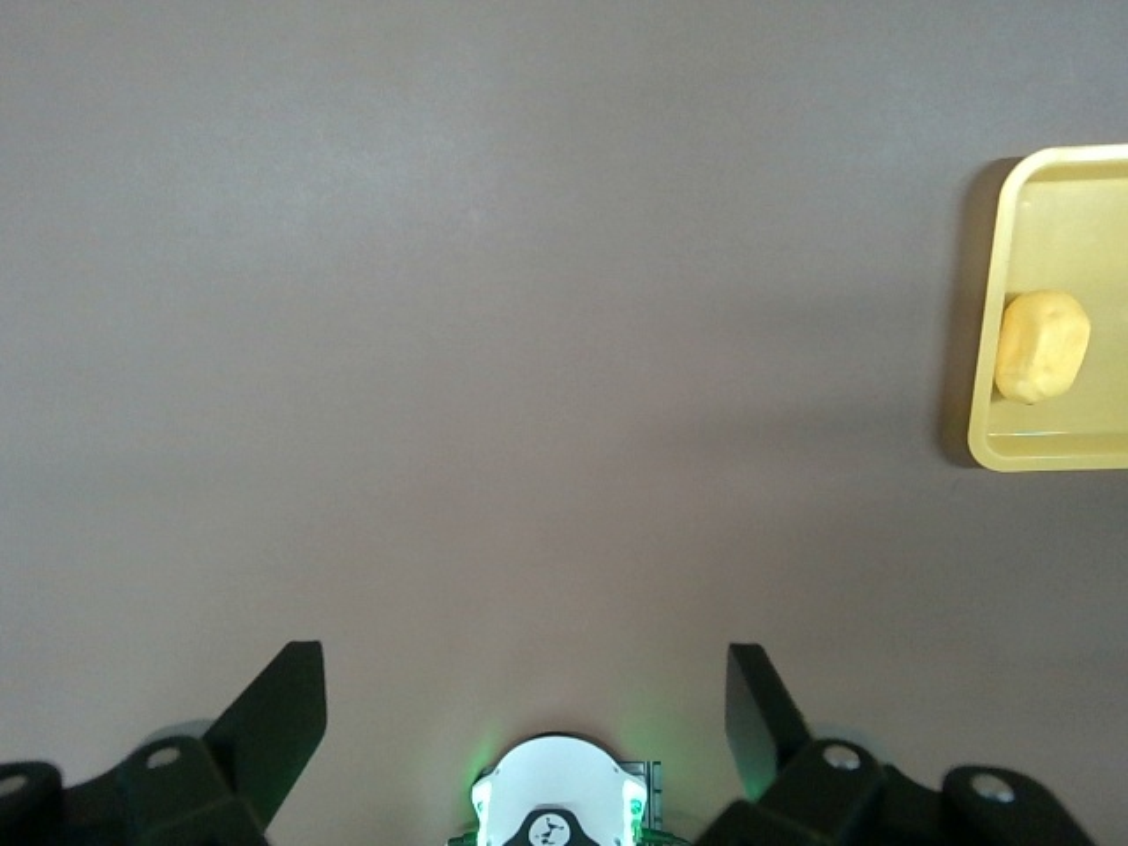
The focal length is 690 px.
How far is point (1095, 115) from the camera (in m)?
0.52
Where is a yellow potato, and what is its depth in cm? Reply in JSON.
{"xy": [1044, 335], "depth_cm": 54.0}
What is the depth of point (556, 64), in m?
0.53
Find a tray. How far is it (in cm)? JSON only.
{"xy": [1063, 198], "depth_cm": 54.4}
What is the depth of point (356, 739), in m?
0.71
